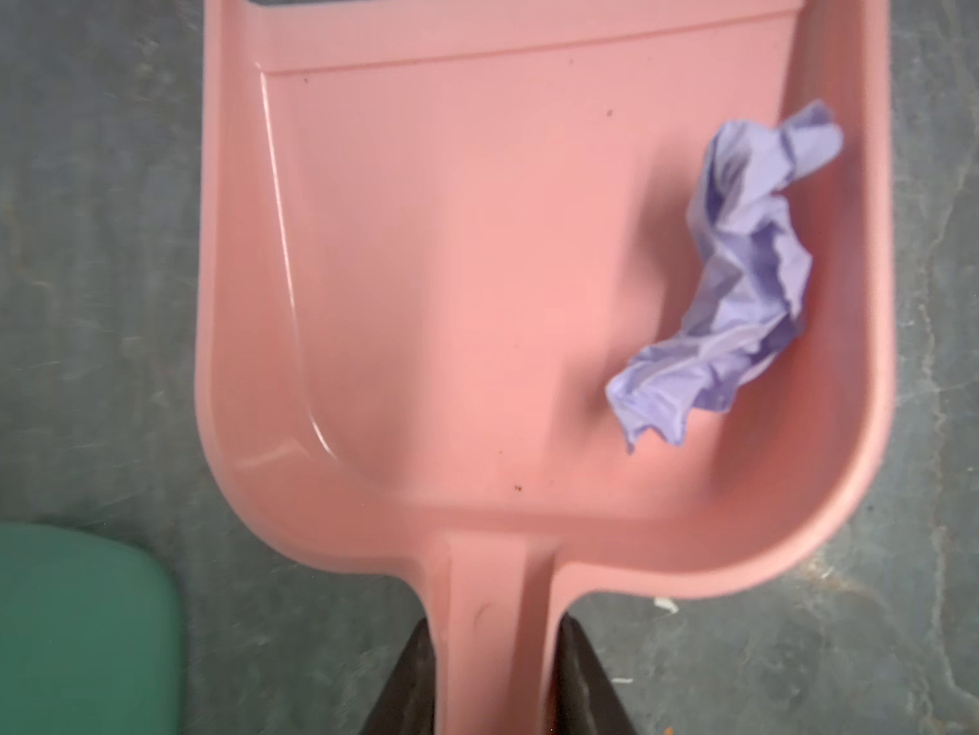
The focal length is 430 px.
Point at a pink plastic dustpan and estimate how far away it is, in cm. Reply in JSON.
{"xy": [454, 153], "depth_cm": 11.3}
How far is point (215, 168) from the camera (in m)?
0.101
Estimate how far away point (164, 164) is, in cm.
26.7
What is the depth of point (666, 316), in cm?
10.5
